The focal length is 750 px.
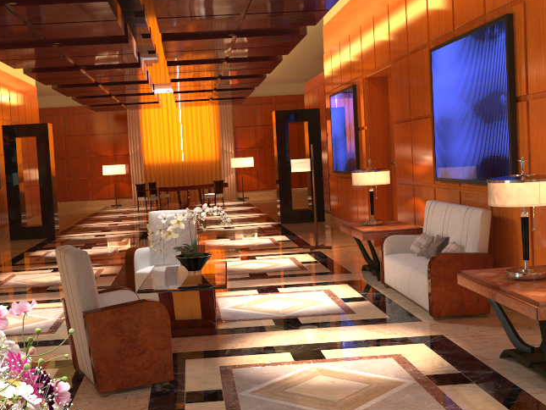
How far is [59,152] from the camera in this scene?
27.2 metres

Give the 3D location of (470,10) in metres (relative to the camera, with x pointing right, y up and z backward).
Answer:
(1.88, 1.86, -7.32)

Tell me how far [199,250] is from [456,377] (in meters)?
3.76

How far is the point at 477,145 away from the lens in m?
7.22

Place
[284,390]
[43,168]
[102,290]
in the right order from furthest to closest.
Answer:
[43,168]
[102,290]
[284,390]

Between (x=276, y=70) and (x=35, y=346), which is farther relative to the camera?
(x=276, y=70)

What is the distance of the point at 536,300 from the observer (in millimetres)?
4393

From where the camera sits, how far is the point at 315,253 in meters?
11.4

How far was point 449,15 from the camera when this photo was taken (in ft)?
25.8

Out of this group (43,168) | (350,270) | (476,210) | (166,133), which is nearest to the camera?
(476,210)

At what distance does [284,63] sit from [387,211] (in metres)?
11.1

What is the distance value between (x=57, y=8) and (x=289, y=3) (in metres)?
2.68

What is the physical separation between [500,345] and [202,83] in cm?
1266

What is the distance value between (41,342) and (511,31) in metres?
4.80

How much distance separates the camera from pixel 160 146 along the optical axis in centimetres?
2749

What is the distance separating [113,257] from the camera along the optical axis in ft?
40.0

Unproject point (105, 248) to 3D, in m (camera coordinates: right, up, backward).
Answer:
(-3.05, -0.79, -13.50)

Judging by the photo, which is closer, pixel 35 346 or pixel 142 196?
pixel 35 346

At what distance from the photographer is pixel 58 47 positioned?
10885 mm

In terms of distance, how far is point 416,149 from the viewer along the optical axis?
9244 mm

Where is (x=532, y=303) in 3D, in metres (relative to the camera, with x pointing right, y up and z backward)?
(1.49, -0.57, -4.42)

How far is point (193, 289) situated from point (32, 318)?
8.03ft
